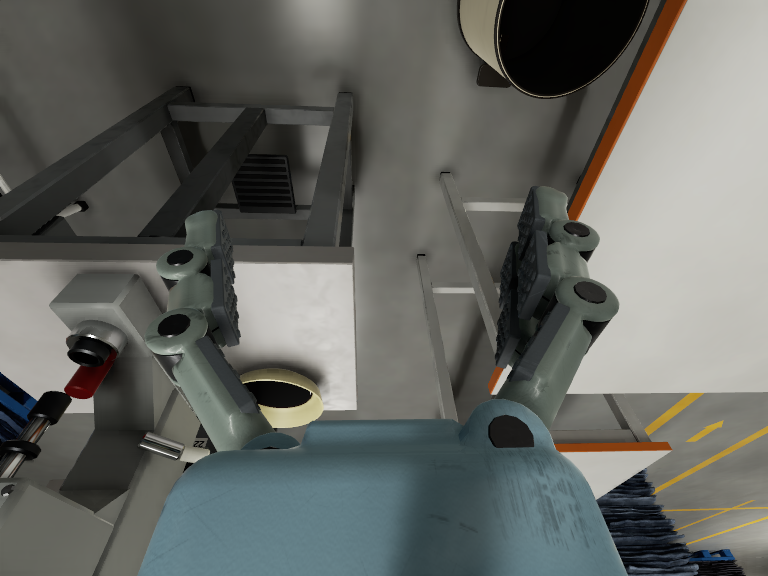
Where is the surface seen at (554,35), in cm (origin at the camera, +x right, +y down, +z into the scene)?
(40.1, -59.4, 80.8)

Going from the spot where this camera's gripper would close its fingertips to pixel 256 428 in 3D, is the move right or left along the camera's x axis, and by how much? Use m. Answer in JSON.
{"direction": "left", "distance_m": 0.024}

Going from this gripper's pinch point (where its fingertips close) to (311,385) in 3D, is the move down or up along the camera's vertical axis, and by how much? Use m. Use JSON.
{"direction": "down", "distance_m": 0.169}

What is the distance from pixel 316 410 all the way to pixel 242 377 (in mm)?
135

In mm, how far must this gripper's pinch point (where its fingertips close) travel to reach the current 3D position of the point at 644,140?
297

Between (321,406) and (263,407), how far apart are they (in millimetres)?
113

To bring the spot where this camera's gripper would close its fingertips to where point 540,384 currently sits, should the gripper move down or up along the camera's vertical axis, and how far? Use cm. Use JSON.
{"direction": "down", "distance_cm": 4.3}

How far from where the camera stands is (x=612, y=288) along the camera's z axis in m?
0.42

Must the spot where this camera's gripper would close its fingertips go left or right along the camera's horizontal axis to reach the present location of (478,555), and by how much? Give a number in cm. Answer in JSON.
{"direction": "right", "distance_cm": 1.7}

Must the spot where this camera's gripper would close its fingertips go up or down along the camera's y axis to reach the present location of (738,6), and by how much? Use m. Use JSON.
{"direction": "up", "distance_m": 0.170}

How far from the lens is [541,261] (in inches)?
3.84

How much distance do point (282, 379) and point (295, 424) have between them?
13.8cm

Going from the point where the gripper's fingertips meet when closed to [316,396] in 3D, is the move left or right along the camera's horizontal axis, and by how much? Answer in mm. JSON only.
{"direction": "left", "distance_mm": 96}

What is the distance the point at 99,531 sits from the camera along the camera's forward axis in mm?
320

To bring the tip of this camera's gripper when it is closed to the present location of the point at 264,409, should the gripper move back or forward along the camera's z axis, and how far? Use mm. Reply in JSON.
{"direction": "forward", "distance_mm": 435}

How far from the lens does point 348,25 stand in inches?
33.17

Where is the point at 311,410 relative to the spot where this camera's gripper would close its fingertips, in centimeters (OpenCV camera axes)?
(-11.6, 22.7, 42.7)

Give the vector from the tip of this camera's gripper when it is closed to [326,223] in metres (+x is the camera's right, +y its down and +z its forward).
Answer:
(-0.074, -0.064, 0.322)

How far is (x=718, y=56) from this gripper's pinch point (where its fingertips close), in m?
0.32

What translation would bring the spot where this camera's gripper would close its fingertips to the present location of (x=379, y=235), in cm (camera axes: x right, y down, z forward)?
(-1.2, -17.1, 112.9)
